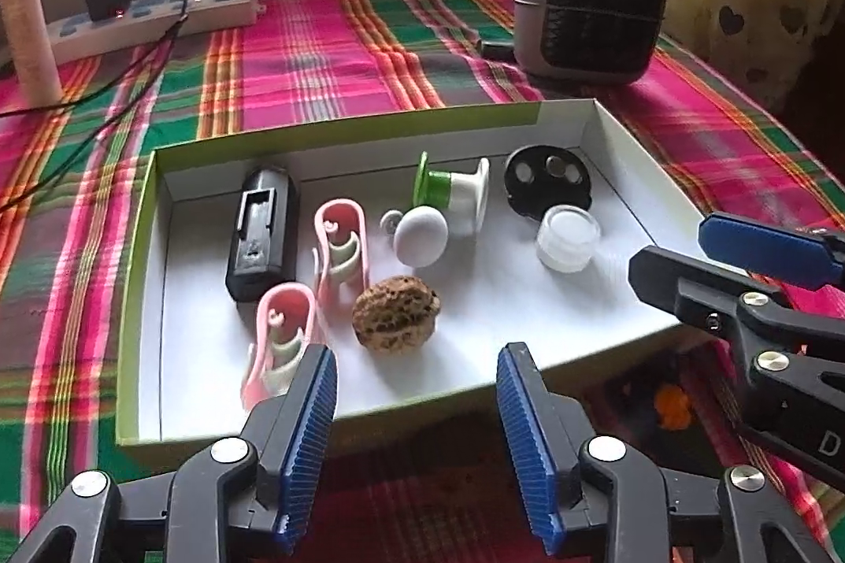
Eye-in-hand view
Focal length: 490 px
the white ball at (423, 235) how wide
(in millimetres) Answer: 24 millimetres
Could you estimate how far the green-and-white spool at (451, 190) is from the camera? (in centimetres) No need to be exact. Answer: 21 centimetres
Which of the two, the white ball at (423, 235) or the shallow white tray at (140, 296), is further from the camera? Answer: The white ball
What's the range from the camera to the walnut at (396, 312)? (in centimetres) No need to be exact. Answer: 16 centimetres
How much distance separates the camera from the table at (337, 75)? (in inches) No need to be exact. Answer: 13 inches
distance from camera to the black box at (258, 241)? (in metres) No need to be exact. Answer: 0.19 metres
